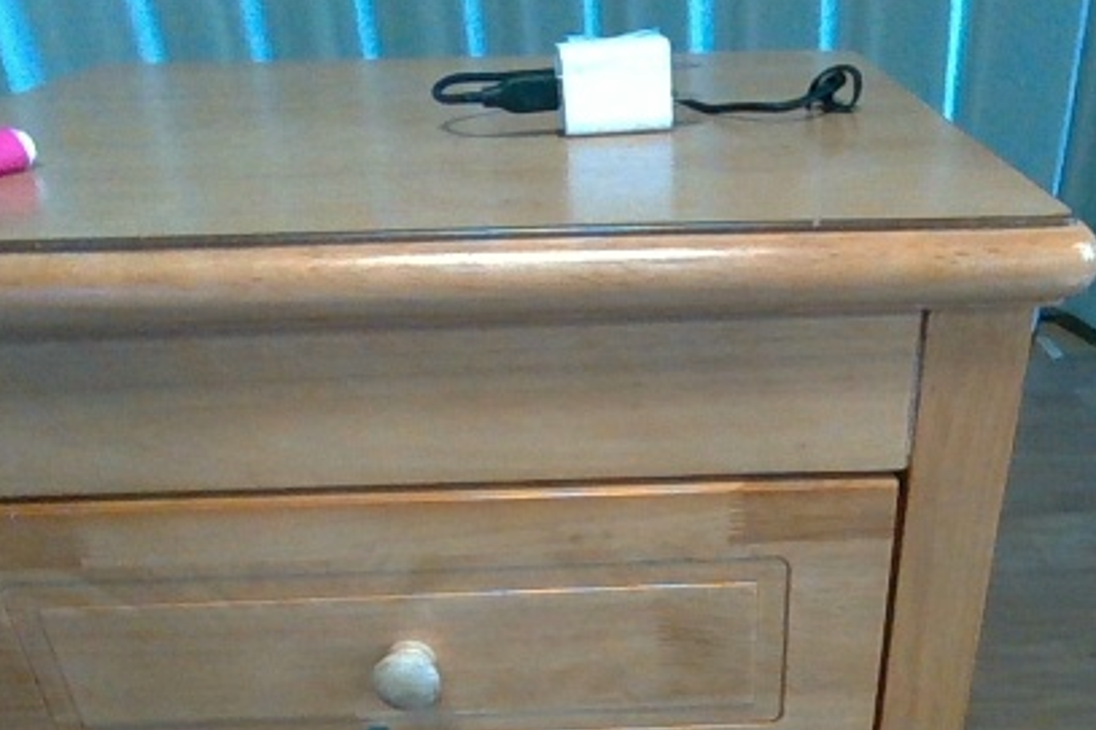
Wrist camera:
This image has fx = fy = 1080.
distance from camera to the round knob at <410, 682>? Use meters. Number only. 0.398
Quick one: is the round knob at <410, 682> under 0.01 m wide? no
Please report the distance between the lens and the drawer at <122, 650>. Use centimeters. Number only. 41.0
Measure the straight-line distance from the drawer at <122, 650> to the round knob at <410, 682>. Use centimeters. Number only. 11.5
